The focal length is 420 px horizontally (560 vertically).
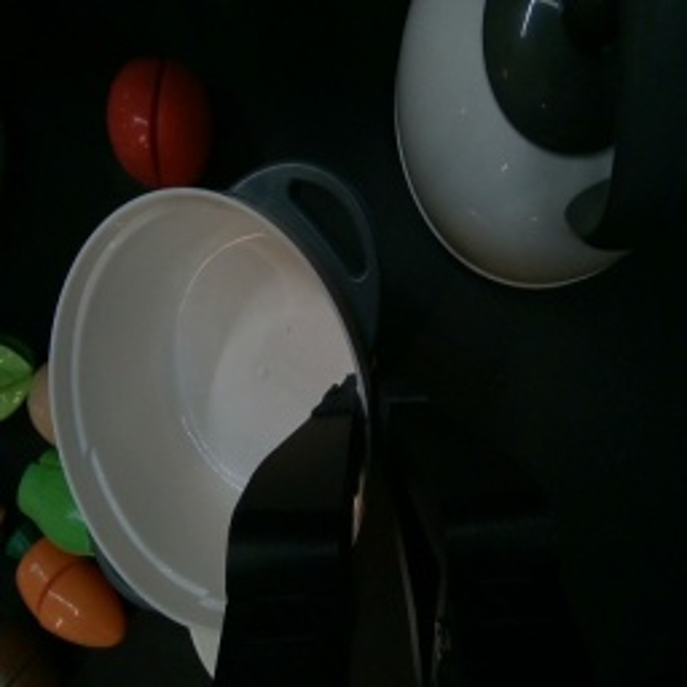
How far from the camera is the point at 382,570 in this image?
209 millimetres

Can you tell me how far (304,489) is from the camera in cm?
8.0

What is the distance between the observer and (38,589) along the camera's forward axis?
24.8 centimetres

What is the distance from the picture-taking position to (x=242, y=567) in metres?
0.070

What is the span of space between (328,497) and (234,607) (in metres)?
0.021

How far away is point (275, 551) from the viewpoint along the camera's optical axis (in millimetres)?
70

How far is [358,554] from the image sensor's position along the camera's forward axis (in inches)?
8.30

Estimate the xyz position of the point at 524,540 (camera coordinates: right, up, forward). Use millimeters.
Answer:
(30, -25, 71)

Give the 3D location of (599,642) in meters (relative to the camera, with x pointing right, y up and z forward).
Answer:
(0.113, -0.101, 0.186)

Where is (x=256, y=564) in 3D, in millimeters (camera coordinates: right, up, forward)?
(-15, -28, 70)

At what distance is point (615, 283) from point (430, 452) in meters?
0.126

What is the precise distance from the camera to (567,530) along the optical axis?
18.4 cm

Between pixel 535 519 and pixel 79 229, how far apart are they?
10.05 inches

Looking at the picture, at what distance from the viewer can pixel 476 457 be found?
0.284ft

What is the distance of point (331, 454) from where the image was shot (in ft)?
0.301
